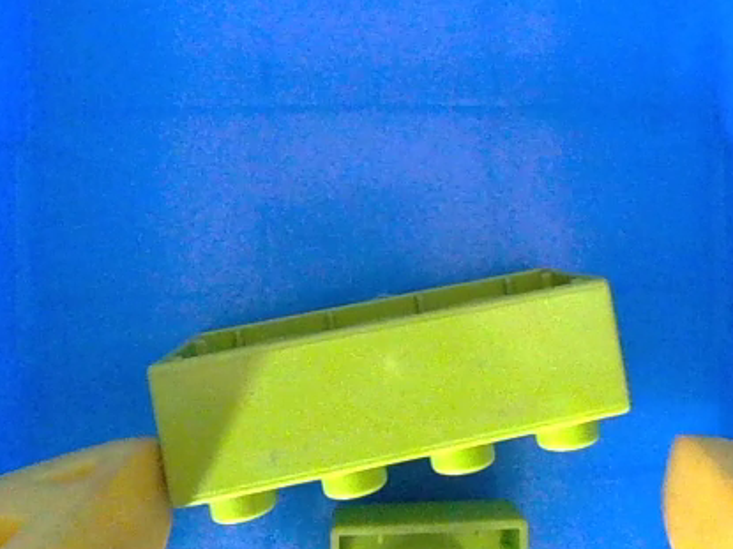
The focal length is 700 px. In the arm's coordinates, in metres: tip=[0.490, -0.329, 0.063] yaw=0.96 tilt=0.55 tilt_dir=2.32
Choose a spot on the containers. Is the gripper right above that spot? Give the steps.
Containers: pixel (387, 53)
Spot straight below the gripper: (416, 476)
Error right in the picture ≈ 0.000 m
Error up in the picture ≈ 0.067 m
Picture right, in the arm's axes = (cos(yaw), sin(yaw)) = (cos(0.96), sin(0.96)) = (0.574, 0.819)
Picture up, in the arm's axes = (-sin(yaw), cos(yaw)) = (-0.819, 0.574)
Move = error right · picture right + error up · picture up = 0.000 · (0.574, 0.819) + 0.067 · (-0.819, 0.574) = (-0.055, 0.038) m
Target = tip + move = (0.490, -0.329) + (-0.055, 0.038) = (0.435, -0.291) m
Length of the move = √((-0.055)² + 0.038²) = 0.067 m
Lined up (within 0.02 m)? 0.067 ≥ 0.02, so no
